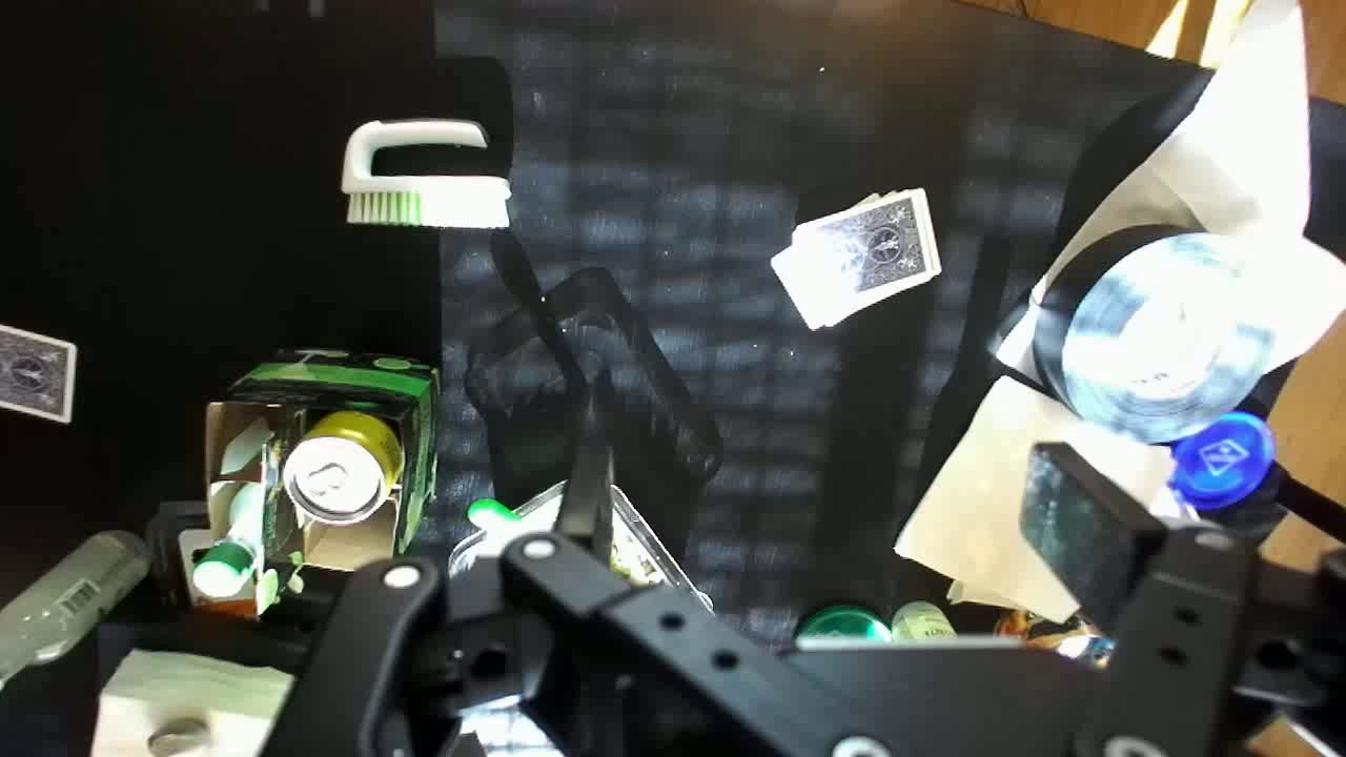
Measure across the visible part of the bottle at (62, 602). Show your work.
Real size: about 5.0 cm
Endpoints: (41, 577), (87, 633)
Size in the image = sqrt((87 - 41)^2 + (633 - 577)^2) = 72 px
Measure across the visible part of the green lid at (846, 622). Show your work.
Real size: about 7.1 cm
Endpoints: (804, 621), (887, 624)
Size in the image = sqrt((887 - 804)^2 + (624 - 621)^2) = 83 px
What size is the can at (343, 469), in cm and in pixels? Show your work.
Real size: about 6.7 cm
Endpoints: (308, 513), (383, 421)
Size in the image = sqrt((383 - 308)^2 + (513 - 421)^2) = 119 px
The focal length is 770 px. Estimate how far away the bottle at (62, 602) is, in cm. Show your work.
Depth = focal length * real size / size in the image = 770 * 5.0 / 72 = 53.5 cm
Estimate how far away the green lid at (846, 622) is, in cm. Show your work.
Depth = focal length * real size / size in the image = 770 * 7.1 / 83 = 65.9 cm
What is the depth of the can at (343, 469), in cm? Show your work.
Depth = focal length * real size / size in the image = 770 * 6.7 / 119 = 43.4 cm
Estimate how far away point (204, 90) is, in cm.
51.1
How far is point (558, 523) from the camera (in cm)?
12.8
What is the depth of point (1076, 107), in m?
0.553
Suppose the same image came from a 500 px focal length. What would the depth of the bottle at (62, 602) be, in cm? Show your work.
Depth = focal length * real size / size in the image = 500 * 5.0 / 72 = 34.7 cm
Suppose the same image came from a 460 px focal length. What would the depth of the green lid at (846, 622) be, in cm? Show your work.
Depth = focal length * real size / size in the image = 460 * 7.1 / 83 = 39.3 cm
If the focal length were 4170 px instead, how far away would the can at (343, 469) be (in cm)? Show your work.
Depth = focal length * real size / size in the image = 4170 * 6.7 / 119 = 234.8 cm
